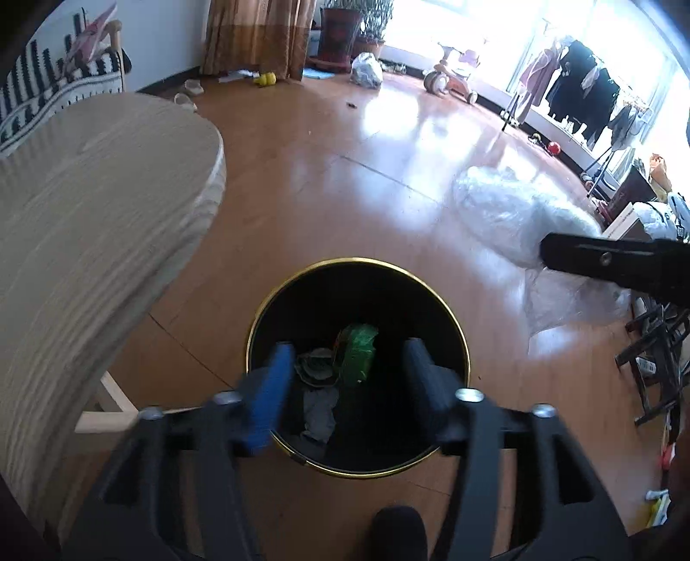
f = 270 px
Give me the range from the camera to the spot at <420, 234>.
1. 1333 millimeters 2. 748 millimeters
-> 2.
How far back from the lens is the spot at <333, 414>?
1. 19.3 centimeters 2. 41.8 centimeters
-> 2.
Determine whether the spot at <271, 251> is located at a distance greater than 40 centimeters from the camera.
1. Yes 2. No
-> 1.
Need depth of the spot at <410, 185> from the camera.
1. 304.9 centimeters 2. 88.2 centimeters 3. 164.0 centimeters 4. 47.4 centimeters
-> 2.
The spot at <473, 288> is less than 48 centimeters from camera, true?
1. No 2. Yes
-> 1.
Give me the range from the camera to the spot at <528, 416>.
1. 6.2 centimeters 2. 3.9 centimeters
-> 1.
